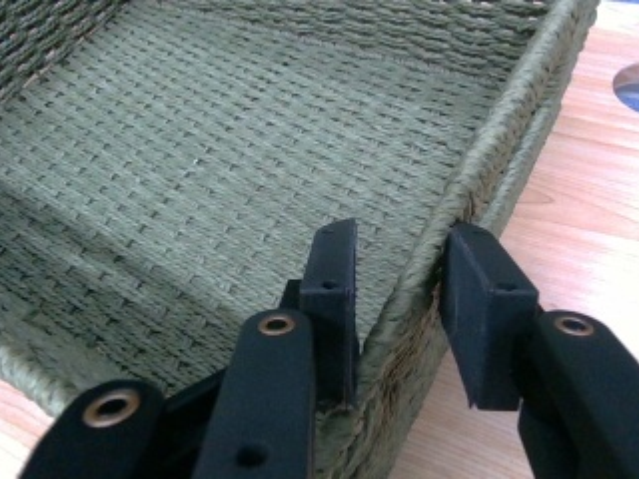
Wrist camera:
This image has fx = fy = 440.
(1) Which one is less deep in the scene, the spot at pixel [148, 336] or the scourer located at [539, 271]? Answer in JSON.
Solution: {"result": null}
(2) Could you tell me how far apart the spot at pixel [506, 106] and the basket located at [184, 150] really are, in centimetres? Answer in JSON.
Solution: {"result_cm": 21.3}
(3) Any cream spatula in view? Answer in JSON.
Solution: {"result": false}
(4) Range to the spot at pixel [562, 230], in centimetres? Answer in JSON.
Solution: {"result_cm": 20.9}
